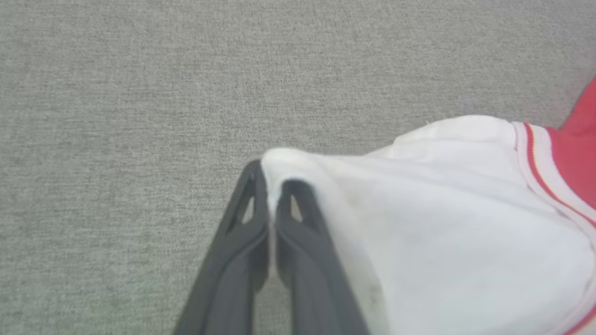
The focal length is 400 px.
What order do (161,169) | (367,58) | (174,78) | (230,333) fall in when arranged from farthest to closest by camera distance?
(367,58) > (174,78) > (161,169) > (230,333)

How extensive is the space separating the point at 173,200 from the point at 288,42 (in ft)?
0.35

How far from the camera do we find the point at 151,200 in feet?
0.52

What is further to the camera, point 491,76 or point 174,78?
point 491,76

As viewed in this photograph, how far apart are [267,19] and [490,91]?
0.13 m

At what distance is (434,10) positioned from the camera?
245 millimetres

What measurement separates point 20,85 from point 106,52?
0.135 feet

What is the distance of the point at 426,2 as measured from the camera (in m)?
0.25

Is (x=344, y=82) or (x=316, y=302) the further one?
(x=344, y=82)

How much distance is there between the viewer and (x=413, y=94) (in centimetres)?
20.5

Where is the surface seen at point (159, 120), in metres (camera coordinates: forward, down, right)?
(0.174, -0.021, -0.062)

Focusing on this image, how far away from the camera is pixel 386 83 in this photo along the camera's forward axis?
0.21 metres

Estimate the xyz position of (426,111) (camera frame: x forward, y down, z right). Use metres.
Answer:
(0.200, -0.029, 0.066)

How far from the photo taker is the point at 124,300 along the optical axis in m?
0.14

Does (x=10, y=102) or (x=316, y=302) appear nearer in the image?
(x=316, y=302)

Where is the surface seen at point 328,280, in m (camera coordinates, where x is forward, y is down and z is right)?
(0.069, 0.019, 0.005)

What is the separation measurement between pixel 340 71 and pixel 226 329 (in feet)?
0.54

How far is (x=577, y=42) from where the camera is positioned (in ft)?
0.83

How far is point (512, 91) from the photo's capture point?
0.22 metres

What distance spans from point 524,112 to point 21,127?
0.25m

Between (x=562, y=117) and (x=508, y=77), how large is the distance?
3.6 cm

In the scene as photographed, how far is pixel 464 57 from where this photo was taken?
0.23 meters

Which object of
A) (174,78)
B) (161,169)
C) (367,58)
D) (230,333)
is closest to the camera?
(230,333)
